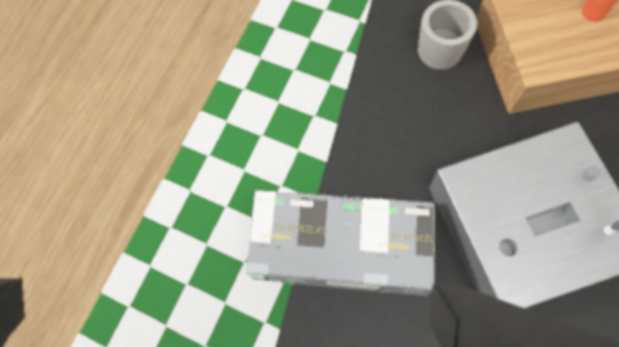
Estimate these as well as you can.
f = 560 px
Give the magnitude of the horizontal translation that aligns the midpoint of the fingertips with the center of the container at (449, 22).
203 mm

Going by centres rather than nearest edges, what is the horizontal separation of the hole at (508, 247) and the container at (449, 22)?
136 mm

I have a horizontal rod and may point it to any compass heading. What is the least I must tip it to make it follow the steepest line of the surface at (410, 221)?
0°

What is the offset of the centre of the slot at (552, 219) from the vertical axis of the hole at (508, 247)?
28 mm

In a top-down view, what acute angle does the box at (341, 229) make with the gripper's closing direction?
5°

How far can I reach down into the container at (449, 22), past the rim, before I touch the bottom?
25 mm

